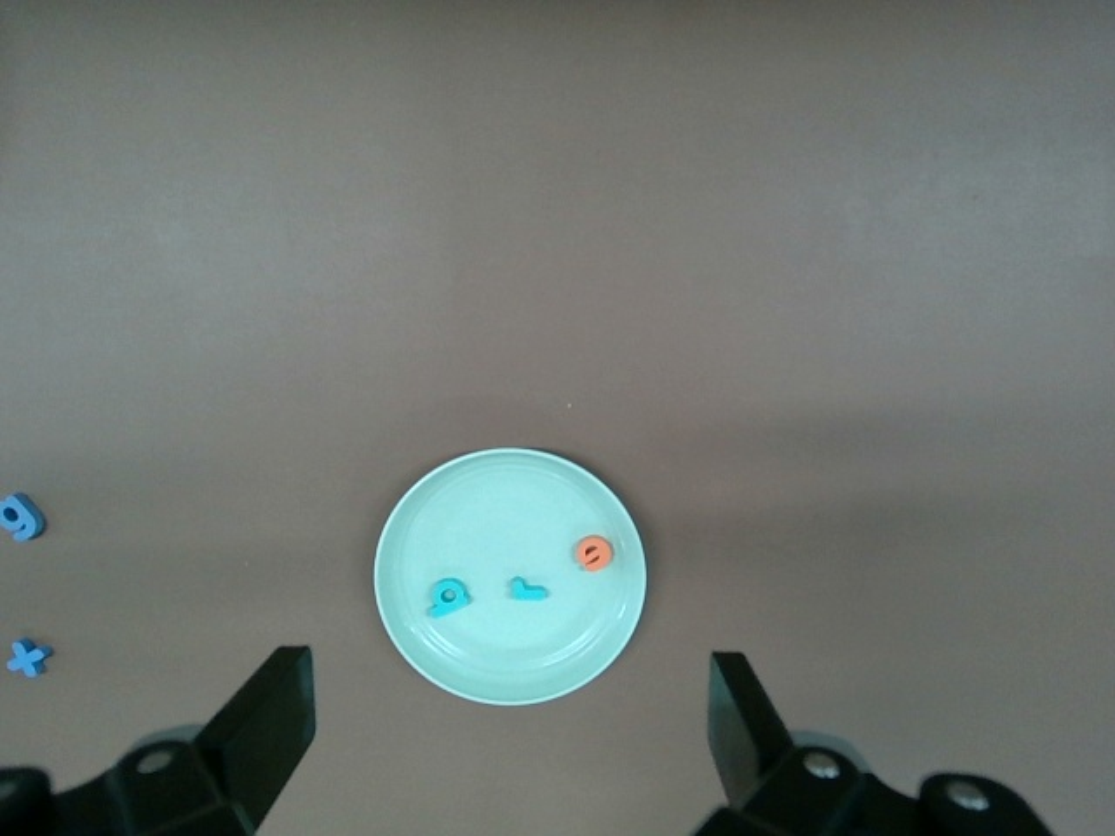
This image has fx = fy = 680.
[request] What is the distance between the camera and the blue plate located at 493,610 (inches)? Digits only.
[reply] 20.4
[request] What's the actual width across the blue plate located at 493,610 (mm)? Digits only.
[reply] 197
